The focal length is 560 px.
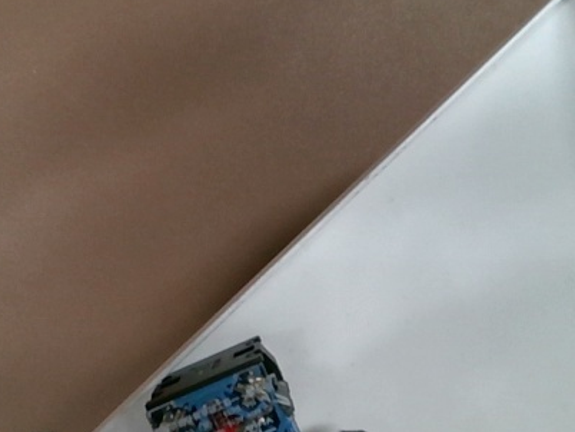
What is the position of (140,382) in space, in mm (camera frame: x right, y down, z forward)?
(-86, 97, 312)

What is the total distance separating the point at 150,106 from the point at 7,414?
0.654 ft

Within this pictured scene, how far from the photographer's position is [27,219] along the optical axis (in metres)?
0.30

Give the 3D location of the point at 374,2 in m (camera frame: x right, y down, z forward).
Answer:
(0.046, -0.116, 0.311)

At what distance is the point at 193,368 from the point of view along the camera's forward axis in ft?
0.51

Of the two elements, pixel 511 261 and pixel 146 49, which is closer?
pixel 511 261

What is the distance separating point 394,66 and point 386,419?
7.69 inches

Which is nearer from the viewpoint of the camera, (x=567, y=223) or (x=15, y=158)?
(x=567, y=223)

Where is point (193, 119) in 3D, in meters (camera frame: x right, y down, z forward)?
(-0.052, -0.053, 0.307)

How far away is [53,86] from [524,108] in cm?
23.7

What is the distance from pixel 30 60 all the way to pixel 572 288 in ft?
0.93

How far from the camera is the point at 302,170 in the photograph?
0.31 meters

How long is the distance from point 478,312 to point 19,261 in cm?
24.4

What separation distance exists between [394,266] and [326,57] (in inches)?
6.16

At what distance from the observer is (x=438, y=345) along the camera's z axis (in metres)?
0.20

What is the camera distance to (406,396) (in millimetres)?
197

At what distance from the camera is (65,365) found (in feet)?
1.01

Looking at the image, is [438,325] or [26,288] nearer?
[438,325]

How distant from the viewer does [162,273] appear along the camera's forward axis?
0.31 meters

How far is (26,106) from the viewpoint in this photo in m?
0.30

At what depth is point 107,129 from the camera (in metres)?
0.30
